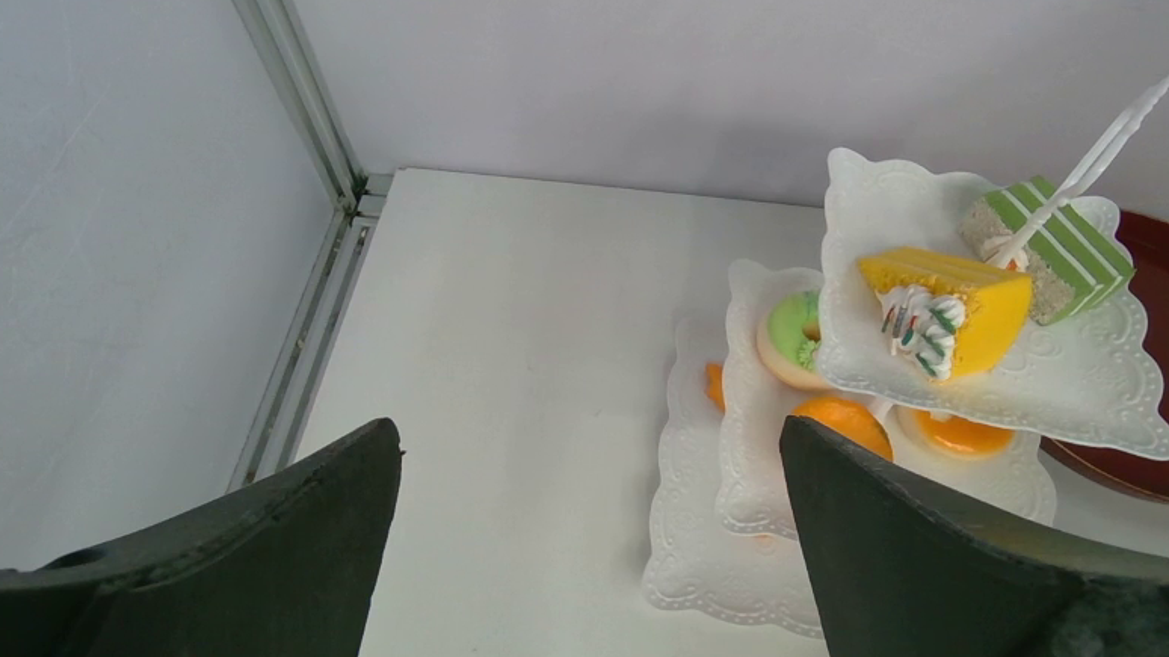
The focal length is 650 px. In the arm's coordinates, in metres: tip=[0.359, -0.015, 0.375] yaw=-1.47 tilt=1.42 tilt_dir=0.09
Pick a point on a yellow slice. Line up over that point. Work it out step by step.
Yellow slice: pixel (993, 290)
Spot straight below the gripper: (589, 641)
Error right in the image: about 0.157 m
Error up in the image: about 0.087 m
Image right, in the arm's axes = (cos(yaw), sin(yaw)) = (cos(-1.47), sin(-1.47)) = (0.101, -0.995)
Image up, in the arm's axes = (-sin(yaw), cos(yaw)) = (0.995, 0.101)
Move = error right * image right + error up * image up = 0.157 * (0.101, -0.995) + 0.087 * (0.995, 0.101) = (0.102, -0.147) m
New position = tip + move = (0.359, -0.015) + (0.102, -0.147) = (0.461, -0.162) m
Distance to move = sqrt(0.102^2 + (-0.147)^2) = 0.179 m
Lined up before moving (within 0.02 m)? 0.179 >= 0.02, so no
